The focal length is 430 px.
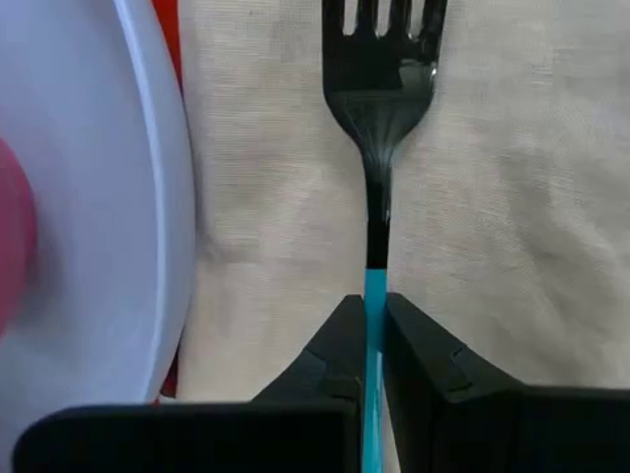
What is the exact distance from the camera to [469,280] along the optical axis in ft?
0.32

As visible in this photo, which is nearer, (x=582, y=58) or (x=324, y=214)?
(x=582, y=58)

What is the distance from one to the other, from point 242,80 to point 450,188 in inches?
2.32

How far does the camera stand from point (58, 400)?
0.18m

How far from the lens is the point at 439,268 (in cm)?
9.9

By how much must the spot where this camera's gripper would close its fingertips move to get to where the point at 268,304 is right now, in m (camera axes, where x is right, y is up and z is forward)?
(-0.027, 0.000, 0.013)

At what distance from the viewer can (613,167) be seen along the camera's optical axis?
3.04 inches

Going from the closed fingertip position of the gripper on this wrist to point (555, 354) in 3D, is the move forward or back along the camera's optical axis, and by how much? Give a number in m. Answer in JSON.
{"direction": "back", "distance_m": 0.021}

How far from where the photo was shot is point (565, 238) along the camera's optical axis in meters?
0.08

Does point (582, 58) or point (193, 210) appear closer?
point (582, 58)

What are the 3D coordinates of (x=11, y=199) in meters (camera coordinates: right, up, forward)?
(-0.100, 0.012, 0.142)

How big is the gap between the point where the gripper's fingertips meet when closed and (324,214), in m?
0.03

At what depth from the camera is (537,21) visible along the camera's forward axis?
3.16 inches

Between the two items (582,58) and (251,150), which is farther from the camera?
(251,150)

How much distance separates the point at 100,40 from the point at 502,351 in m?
0.14

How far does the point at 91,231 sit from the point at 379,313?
0.370ft

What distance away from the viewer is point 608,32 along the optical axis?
0.244 ft

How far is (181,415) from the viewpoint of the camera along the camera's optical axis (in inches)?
1.39

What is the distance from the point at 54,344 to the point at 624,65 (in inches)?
8.21

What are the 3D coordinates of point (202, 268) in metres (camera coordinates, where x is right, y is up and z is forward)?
(-0.033, -0.009, 0.126)

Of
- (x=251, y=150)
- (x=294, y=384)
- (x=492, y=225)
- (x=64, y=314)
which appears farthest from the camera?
(x=64, y=314)

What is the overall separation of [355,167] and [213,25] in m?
0.05

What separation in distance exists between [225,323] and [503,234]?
0.08 m

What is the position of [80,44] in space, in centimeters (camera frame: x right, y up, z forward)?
(-7.5, 6.2, 13.9)

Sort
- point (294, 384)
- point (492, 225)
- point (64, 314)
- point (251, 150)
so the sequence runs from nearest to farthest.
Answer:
point (294, 384) → point (492, 225) → point (251, 150) → point (64, 314)

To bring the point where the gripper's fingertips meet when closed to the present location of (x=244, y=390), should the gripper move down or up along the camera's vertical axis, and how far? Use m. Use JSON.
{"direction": "down", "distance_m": 0.029}

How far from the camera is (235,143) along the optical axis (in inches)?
4.50
